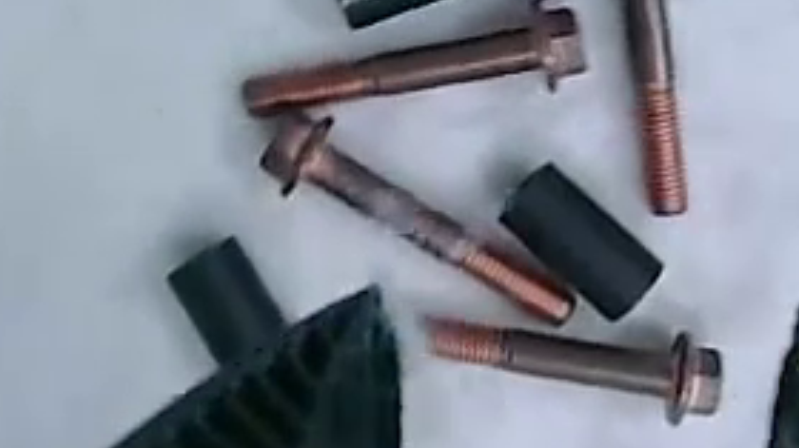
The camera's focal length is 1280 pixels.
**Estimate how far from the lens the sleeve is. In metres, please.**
The camera is 0.262 m from the sleeve.

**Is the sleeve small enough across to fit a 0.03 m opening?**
Yes.

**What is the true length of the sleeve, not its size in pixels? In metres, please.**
Best guess, 0.035 m.

